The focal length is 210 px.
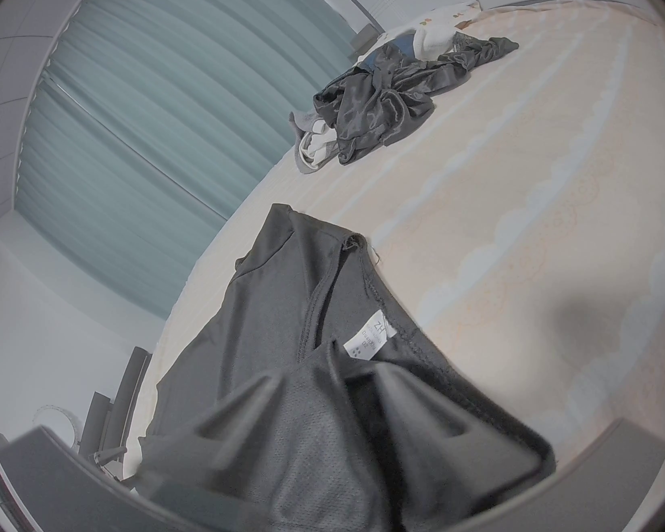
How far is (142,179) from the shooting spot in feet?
3.98

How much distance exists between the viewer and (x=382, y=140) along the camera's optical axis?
239 mm

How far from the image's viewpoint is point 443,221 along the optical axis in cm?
12.8

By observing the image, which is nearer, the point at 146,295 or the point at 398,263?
the point at 398,263

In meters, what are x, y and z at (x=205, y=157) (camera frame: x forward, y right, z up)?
(1.288, -0.944, 0.812)

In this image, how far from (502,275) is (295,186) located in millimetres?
427

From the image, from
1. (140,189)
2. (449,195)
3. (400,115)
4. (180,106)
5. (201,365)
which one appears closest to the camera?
(449,195)

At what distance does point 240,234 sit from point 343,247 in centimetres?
51.5

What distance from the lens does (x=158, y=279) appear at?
5.769 ft

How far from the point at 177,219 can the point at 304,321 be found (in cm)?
190.4

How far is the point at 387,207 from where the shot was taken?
0.581 ft

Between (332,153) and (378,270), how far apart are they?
31.0 cm

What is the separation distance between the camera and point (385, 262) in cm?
14.6

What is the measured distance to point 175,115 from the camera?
1.05 m

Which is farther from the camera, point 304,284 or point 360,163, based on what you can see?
point 360,163

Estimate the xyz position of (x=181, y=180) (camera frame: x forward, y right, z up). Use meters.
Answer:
(1.327, -1.176, 0.671)

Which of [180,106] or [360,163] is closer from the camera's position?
[360,163]

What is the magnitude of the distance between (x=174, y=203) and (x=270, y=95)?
3.702ft

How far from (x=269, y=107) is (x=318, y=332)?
1.64 meters

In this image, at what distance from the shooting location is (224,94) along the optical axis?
42.37 inches

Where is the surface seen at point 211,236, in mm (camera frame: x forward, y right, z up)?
(1646, -1059, 259)

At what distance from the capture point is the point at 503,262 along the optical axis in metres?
0.09

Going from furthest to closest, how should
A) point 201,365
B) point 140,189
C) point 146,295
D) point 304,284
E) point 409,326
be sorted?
1. point 146,295
2. point 140,189
3. point 201,365
4. point 304,284
5. point 409,326
